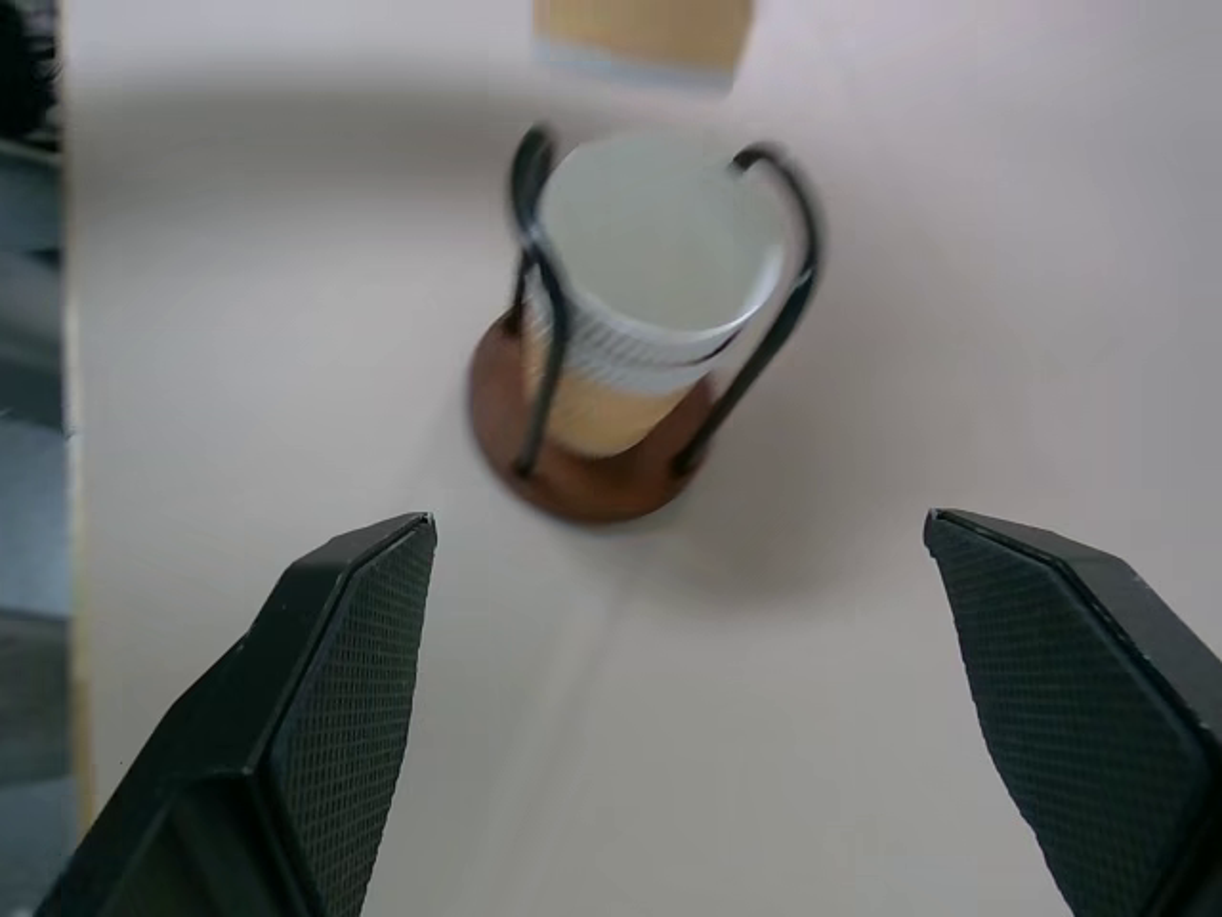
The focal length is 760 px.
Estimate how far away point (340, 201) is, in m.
0.327
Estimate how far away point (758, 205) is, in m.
0.233
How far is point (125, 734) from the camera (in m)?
0.244
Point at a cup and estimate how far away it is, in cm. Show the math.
Location: (663, 237)
Opposite edges: (659, 133), (669, 412)
Apparent size = √((669 − 659)² + (412 − 133)²) = 279 px
True size ≈ 8.7 cm
Distance from the camera = focal length × true size / apparent size = 760 × 8.7 / 279 = 23.7 cm
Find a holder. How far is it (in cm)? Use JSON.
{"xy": [625, 486], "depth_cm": 29.9}
